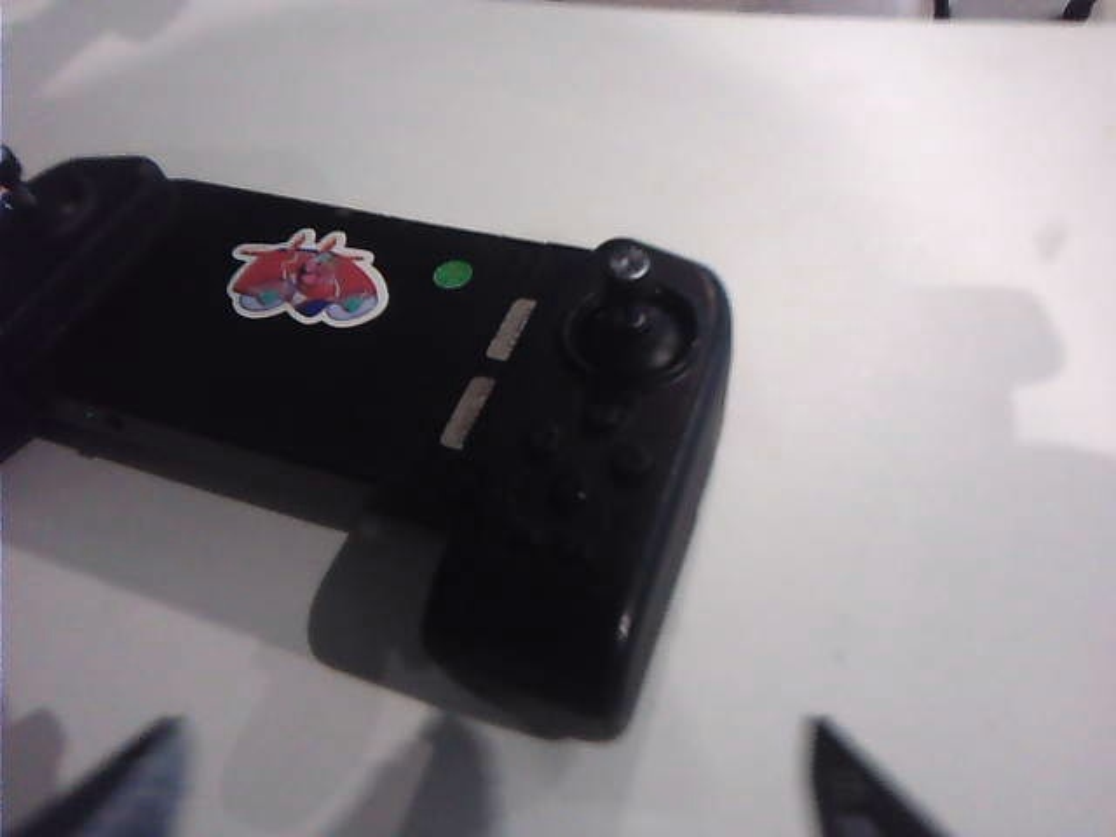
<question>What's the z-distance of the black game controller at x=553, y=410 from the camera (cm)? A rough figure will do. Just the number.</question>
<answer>16</answer>
